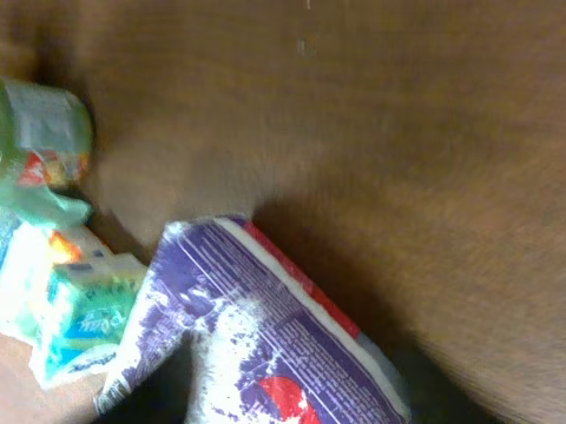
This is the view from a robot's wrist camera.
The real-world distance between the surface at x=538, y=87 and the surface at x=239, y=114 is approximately 134 mm.
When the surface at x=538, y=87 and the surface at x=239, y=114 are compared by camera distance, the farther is the surface at x=239, y=114.
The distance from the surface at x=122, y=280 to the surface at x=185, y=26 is 154 mm.
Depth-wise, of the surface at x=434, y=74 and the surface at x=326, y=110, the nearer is the surface at x=434, y=74.
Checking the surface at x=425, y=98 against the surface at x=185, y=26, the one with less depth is the surface at x=425, y=98.
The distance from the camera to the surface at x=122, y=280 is 229 mm.
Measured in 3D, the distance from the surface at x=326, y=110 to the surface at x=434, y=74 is 49 mm.
